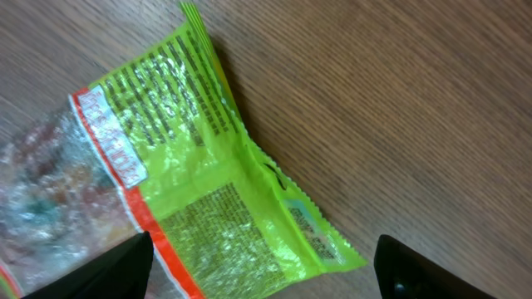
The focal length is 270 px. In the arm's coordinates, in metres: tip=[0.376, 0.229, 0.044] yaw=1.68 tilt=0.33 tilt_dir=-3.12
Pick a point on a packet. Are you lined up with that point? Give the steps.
Packet: pixel (143, 161)
Going straight down, the gripper lands at: (261, 214)
Error right in the image: about -0.055 m
Error up in the image: about 0.025 m
Image right, in the arm's axes = (cos(yaw), sin(yaw)) = (cos(1.68), sin(1.68)) = (-0.109, 0.994)
Image up, in the arm's axes = (-sin(yaw), cos(yaw)) = (-0.994, -0.109)
Move = error right * image right + error up * image up = -0.055 * (-0.109, 0.994) + 0.025 * (-0.994, -0.109) = (-0.019, -0.057) m
New position = tip + move = (0.376, 0.229) + (-0.019, -0.057) = (0.357, 0.172) m
Length of the move = sqrt((-0.019)^2 + (-0.057)^2) = 0.060 m
Lined up (within 0.02 m)? 0.060 >= 0.02, so no
